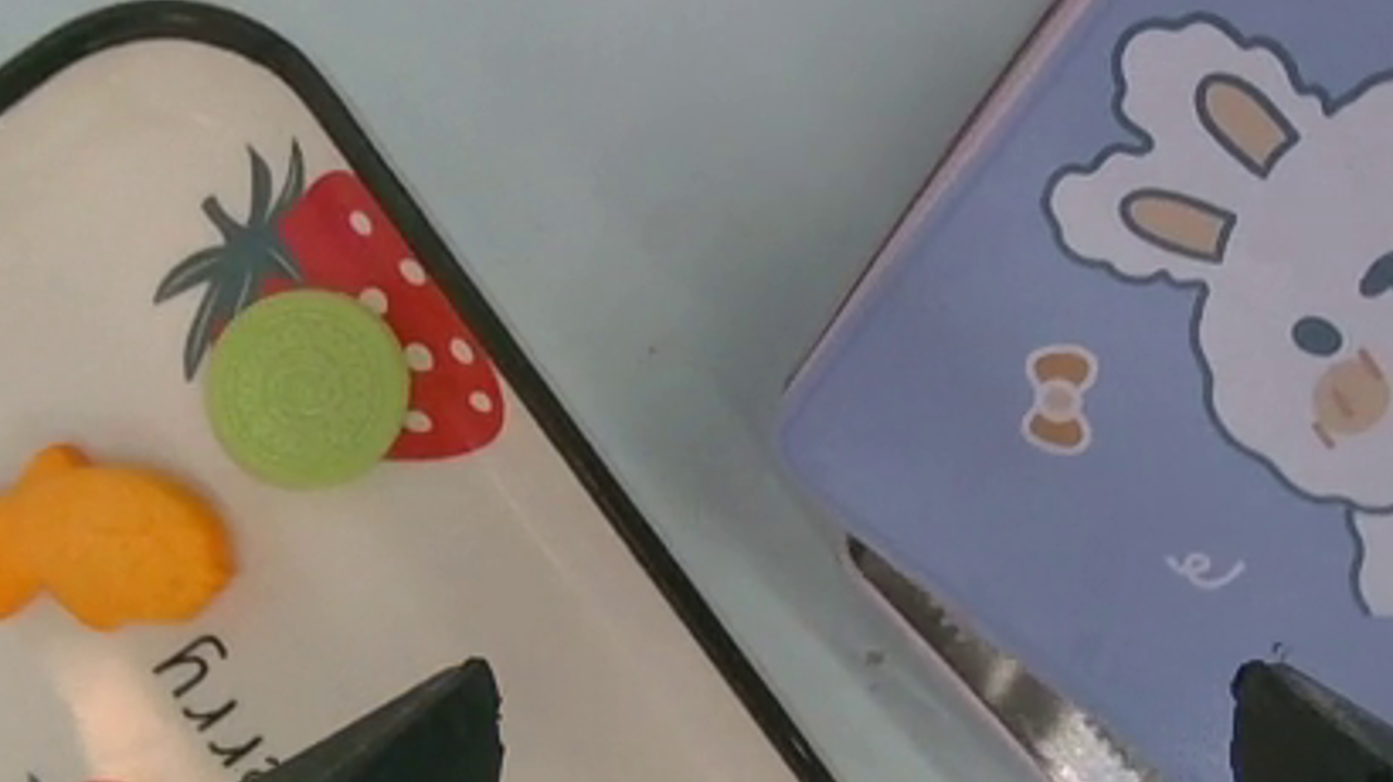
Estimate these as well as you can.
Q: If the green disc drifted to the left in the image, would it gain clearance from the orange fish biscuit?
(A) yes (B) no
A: B
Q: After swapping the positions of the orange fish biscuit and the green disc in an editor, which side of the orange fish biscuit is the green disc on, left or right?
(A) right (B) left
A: B
